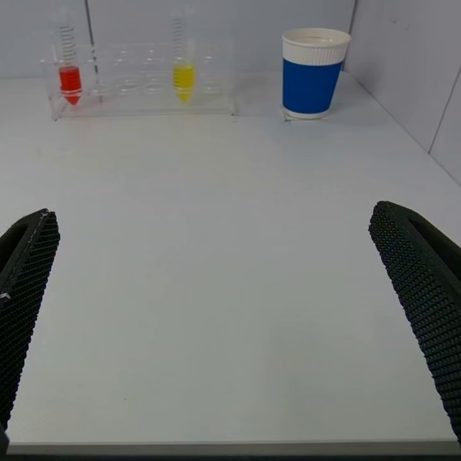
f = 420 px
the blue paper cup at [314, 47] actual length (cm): 11.1
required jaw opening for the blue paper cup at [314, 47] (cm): 6.3
